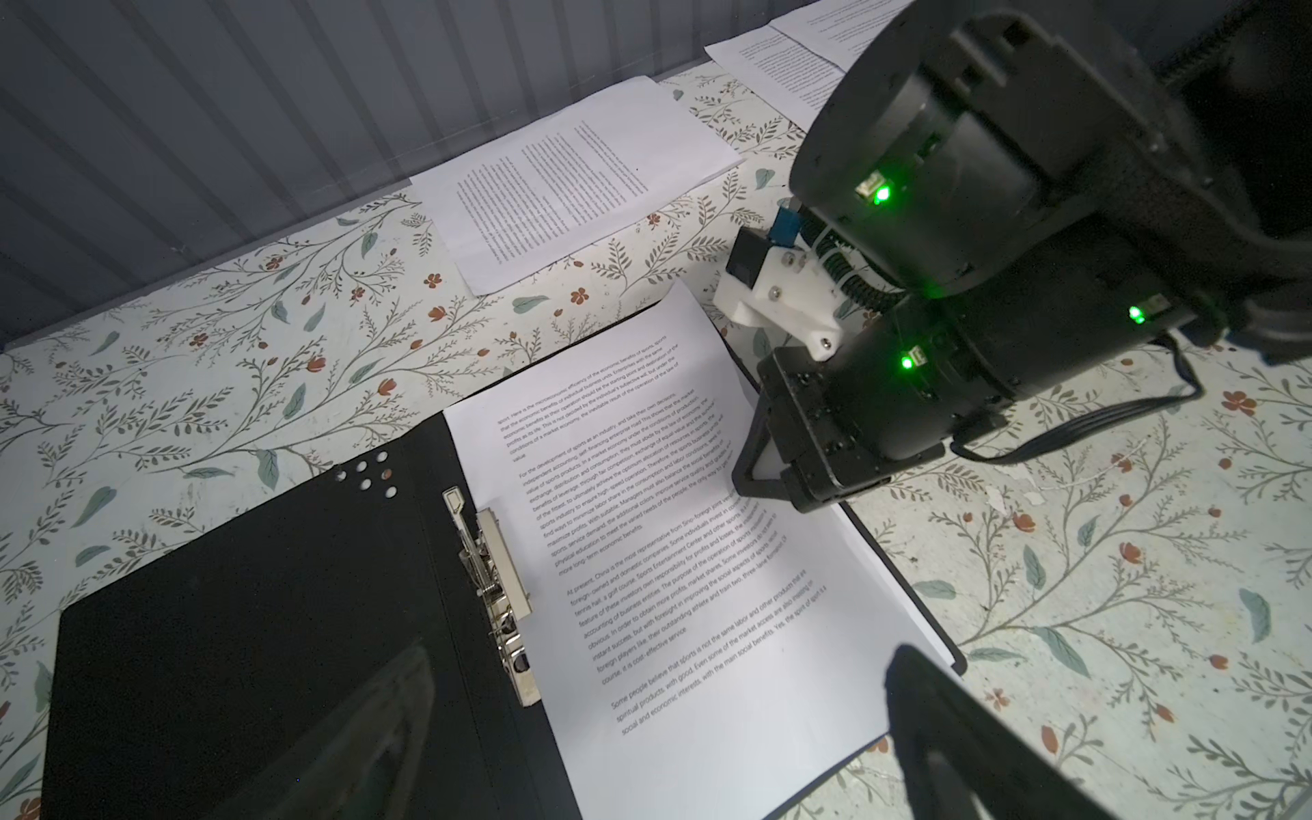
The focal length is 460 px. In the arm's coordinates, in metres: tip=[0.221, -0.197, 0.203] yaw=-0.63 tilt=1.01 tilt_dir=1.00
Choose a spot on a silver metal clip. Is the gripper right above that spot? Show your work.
Silver metal clip: pixel (485, 556)
Going straight down, the gripper lands at: (682, 695)
Offset right in the picture ~ -0.124 m
Offset up in the picture ~ 0.074 m
Picture right, in the arm's axes = (cos(yaw), sin(yaw)) = (cos(-0.63), sin(-0.63)) = (0.808, -0.589)
Picture up, in the arm's axes = (-sin(yaw), cos(yaw)) = (0.589, 0.808)
Move = offset right * picture right + offset up * picture up = -0.124 * (0.808, -0.589) + 0.074 * (0.589, 0.808) = (-0.057, 0.133) m
Target = tip + move = (0.221, -0.197) + (-0.057, 0.133) = (0.164, -0.064) m
Distance to move = sqrt((-0.057)**2 + 0.133**2) = 0.145 m
Lined up (within 0.02 m)? 0.145 >= 0.02, so no
